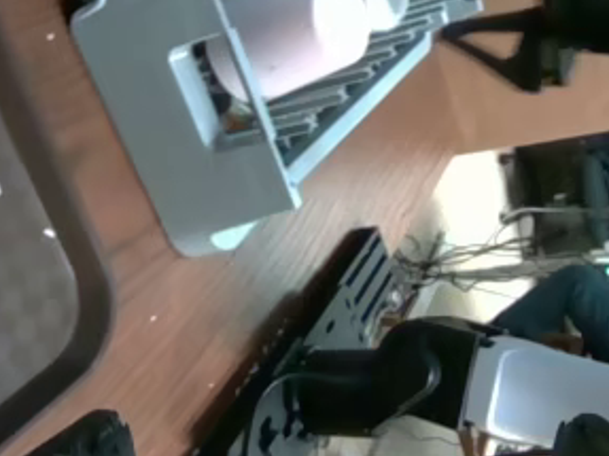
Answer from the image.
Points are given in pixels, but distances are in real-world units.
The Euclidean distance from point (30, 11) to point (215, 329) measures 23.3 centimeters.
The camera is separated from point (215, 329) by 48.4 centimeters.
Point (544, 213) lies at roughly 286.4 centimeters from the camera.
Of the two, point (580, 7) and point (291, 153), the one nearest the camera is point (580, 7).
The vector from point (580, 7) to point (249, 77) has a length of 20.2 centimeters.
The direct distance between point (291, 153) and point (334, 15) works out to 16.0 centimeters.
